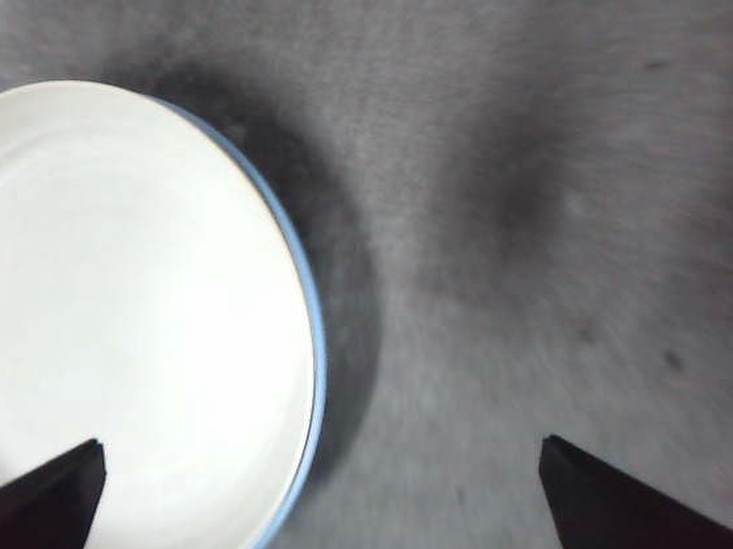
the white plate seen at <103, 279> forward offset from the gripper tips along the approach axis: 13.3 cm.
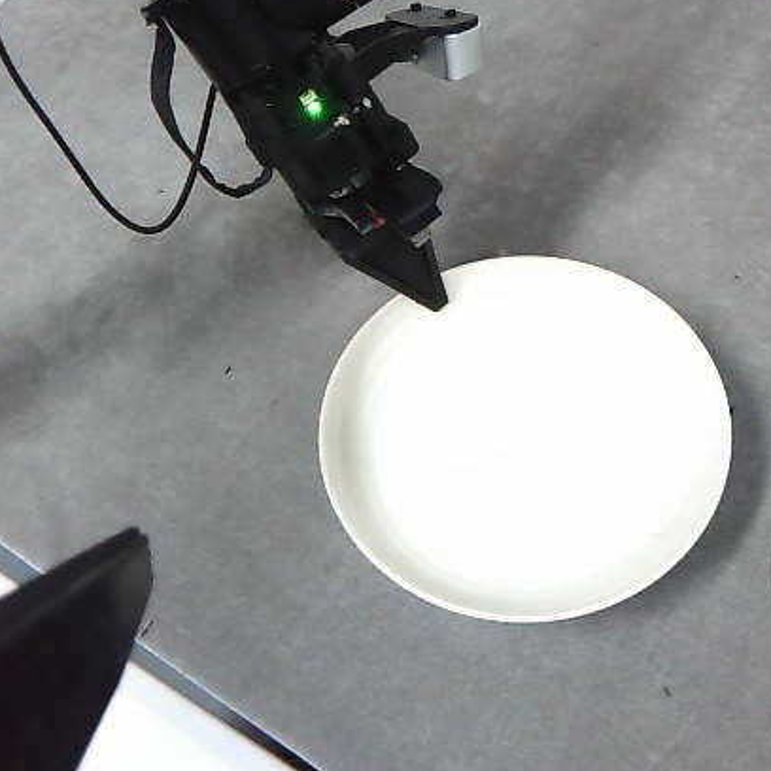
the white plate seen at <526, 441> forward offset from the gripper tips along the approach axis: 30.6 cm.
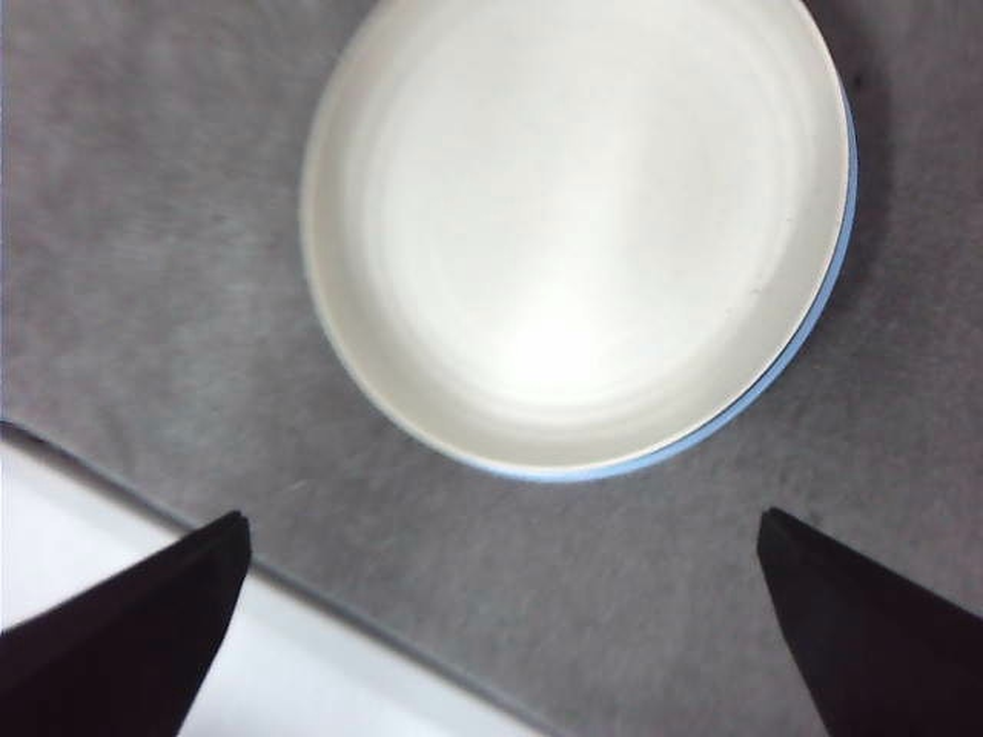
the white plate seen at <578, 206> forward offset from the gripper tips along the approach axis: 17.0 cm.
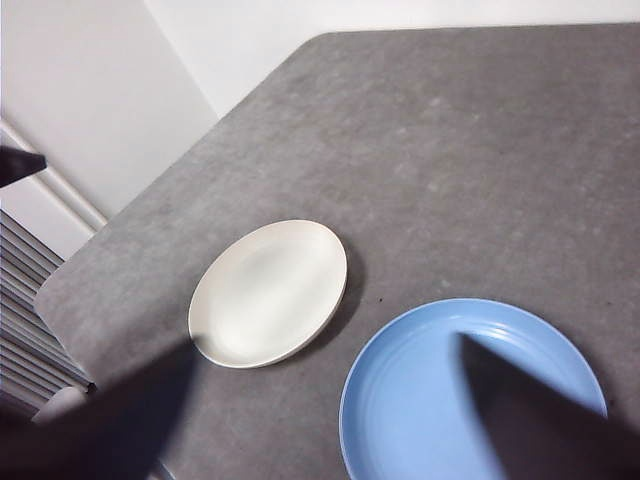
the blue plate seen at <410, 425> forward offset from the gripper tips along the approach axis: 18.8 cm.
